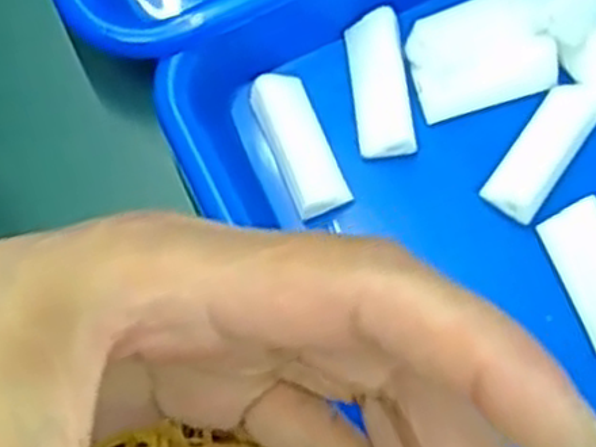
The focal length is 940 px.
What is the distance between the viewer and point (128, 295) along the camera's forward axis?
5.97 inches

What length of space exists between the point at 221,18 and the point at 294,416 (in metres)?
0.147

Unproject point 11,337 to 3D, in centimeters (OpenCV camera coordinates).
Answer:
(-4.9, 2.0, 16.0)

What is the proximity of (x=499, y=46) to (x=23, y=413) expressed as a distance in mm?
202

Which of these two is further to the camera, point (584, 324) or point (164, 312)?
point (584, 324)

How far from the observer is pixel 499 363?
13.2 cm

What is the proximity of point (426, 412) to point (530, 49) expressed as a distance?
0.175 meters

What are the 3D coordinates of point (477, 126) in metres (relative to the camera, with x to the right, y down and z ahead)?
(0.059, -0.032, 0.311)

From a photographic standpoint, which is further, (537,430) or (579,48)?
(579,48)

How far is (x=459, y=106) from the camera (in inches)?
12.14

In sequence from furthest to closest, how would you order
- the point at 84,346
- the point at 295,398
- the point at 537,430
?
the point at 295,398 > the point at 84,346 > the point at 537,430

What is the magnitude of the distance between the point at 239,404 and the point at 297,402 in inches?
0.48

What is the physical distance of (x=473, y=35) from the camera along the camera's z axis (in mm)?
301

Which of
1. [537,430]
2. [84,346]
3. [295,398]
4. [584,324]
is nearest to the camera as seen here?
[537,430]

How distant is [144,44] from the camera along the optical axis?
0.294 meters

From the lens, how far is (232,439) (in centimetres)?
27.8

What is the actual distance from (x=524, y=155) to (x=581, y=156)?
0.019 m

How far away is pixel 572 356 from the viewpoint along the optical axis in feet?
0.943

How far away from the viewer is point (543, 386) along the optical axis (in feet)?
0.430

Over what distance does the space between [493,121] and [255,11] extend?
8.5 centimetres

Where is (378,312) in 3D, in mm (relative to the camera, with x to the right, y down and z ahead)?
(12, 13, 141)

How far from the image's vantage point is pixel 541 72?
12.12 inches

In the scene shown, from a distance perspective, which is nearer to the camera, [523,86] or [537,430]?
[537,430]
